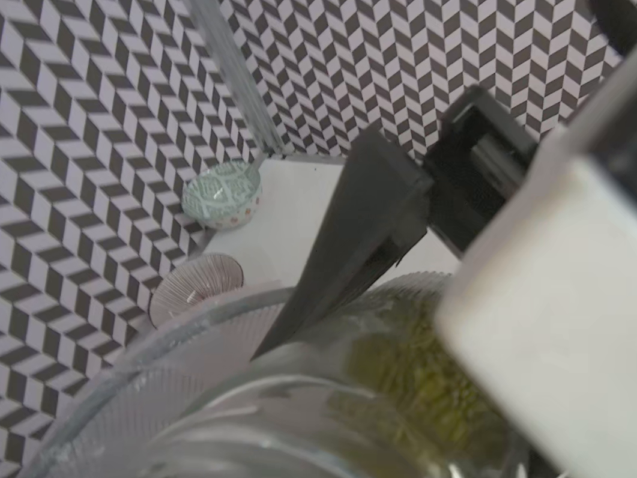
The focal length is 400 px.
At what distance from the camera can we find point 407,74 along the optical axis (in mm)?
595

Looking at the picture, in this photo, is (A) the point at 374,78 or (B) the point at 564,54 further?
(A) the point at 374,78

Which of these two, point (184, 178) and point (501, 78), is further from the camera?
point (184, 178)

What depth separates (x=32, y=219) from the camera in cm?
49.1

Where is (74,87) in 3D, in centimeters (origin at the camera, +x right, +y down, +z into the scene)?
(-24.2, -14.6, 51.1)

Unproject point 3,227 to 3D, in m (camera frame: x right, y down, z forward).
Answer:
(-0.284, -0.008, 0.474)

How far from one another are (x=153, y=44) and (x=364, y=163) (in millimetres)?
559

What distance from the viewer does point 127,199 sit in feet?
1.878

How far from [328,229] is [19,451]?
0.535 meters

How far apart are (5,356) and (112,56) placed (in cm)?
31.3

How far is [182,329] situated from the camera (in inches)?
9.57

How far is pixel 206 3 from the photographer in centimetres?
64.2

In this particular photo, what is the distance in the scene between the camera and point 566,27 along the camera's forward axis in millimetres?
447

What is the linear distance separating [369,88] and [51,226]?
431mm

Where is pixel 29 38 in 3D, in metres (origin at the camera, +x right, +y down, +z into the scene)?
(-0.259, -0.176, 0.475)

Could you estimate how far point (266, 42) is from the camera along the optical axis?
67.8cm

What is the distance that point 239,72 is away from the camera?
28.00 inches

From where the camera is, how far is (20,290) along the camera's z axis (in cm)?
48.9

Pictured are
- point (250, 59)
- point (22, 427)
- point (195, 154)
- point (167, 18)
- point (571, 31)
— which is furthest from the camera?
point (250, 59)

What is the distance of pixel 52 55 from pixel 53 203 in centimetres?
13.7

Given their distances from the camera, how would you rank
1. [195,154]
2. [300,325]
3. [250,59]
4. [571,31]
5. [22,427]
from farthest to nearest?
1. [250,59]
2. [195,154]
3. [22,427]
4. [571,31]
5. [300,325]

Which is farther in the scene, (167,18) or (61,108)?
(167,18)

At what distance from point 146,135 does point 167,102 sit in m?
0.054
